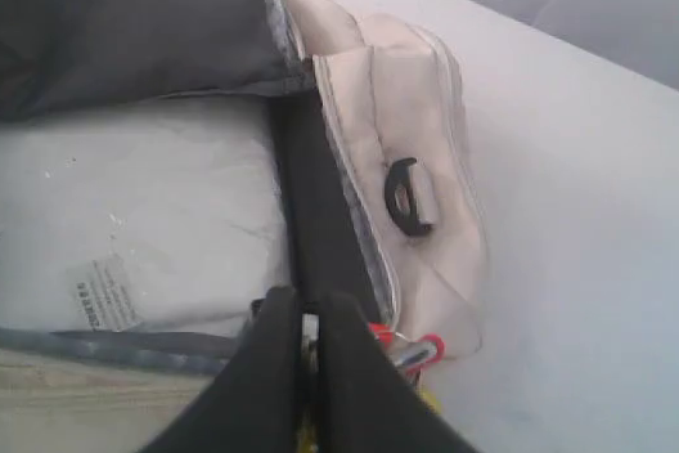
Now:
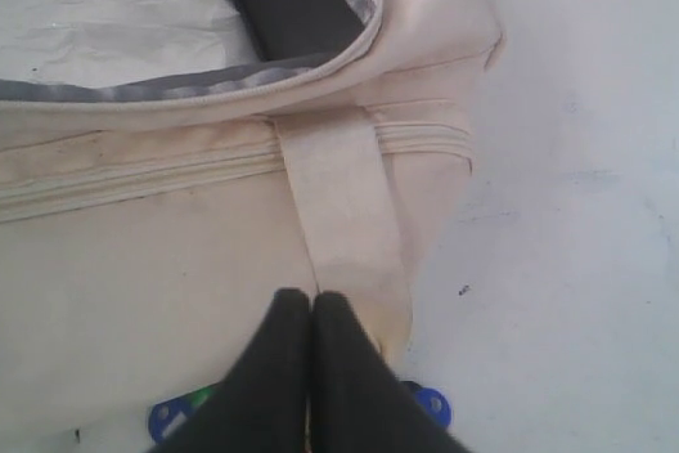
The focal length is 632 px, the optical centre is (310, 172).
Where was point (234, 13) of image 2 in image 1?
[282, 221]
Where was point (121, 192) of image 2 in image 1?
[163, 401]
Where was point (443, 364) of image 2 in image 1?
out of view
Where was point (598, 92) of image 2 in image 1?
[553, 341]
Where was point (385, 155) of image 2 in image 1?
hidden
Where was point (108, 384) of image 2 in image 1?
out of view
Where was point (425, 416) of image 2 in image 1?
on the gripper
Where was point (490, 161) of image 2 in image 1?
[450, 380]
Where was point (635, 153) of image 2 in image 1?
[565, 407]
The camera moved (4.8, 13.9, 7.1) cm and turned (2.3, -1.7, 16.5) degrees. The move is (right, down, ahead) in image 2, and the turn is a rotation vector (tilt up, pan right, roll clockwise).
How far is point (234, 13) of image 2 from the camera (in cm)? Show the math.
In image 1: (282, 221)
Lens distortion: small
Corrected for the turn = (282, 221) rotated by (-2.3, 1.7, -16.5) degrees = (319, 250)
Shift in y = 250 - 13 = 237 px
Pixels from centre = 250 - 172 = 78 px
Depth = (focal length * move down - pixels from centre * move ahead) / shift = (632 * 13.9 - 78 * 7.1) / 237 = (8784.8 - 553.8) / 237 = 8231 / 237 = 34.7 cm
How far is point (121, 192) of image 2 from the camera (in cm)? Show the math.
In image 1: (163, 401)
Lens distortion: small
Corrected for the turn = (163, 401) rotated by (-2.3, 1.7, -16.5) degrees = (255, 459)
Shift in y = 459 - 192 = 267 px
Pixels from centre = 459 - 172 = 287 px
Depth = (focal length * move down - pixels from centre * move ahead) / shift = (632 * 13.9 - 287 * 7.1) / 267 = (8784.8 - 2037.7) / 267 = 6747.1 / 267 = 25.3 cm
